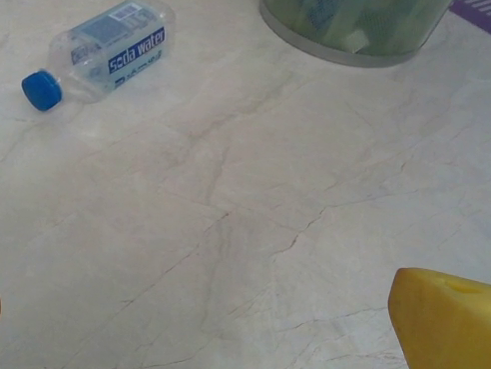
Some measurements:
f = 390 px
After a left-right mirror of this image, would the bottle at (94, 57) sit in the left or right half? Right.
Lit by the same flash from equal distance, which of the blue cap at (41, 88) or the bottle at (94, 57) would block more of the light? The bottle.
